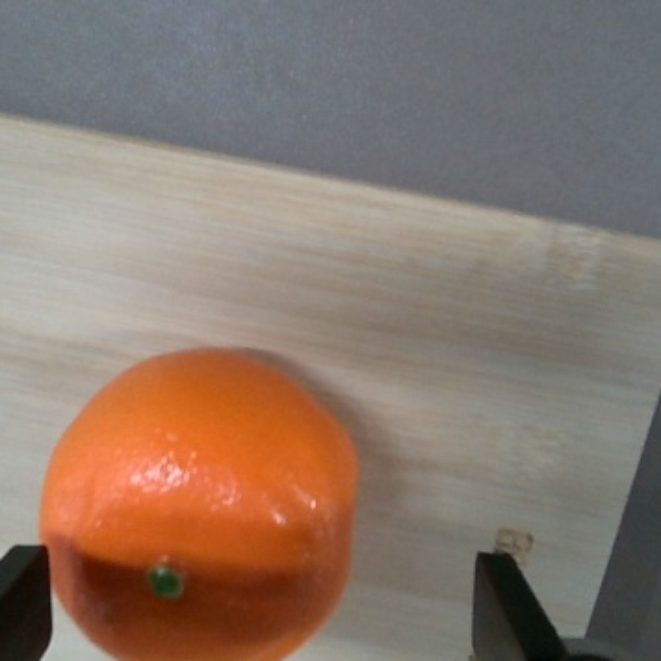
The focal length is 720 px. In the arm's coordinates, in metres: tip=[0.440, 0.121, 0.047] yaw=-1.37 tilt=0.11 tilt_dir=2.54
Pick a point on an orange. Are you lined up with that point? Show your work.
Orange: pixel (201, 483)
Where the gripper would land: (263, 592)
Gap right in the picture ≈ -0.010 m
Gap up in the picture ≈ 0.031 m
Picture right, in the arm's axes = (cos(yaw), sin(yaw)) = (cos(-1.37), sin(-1.37)) = (0.199, -0.980)
Picture up, in the arm's axes = (-sin(yaw), cos(yaw)) = (0.980, 0.199)
Move = gap right × picture right + gap up × picture up = -0.010 × (0.199, -0.980) + 0.031 × (0.980, 0.199) = (0.028, 0.016) m
Target = tip + move = (0.440, 0.121) + (0.028, 0.016) = (0.468, 0.137) m
Distance to move = √(0.028² + 0.016²) = 0.032 m
Lined up (within 0.02 m)? 0.032 ≥ 0.02, so no
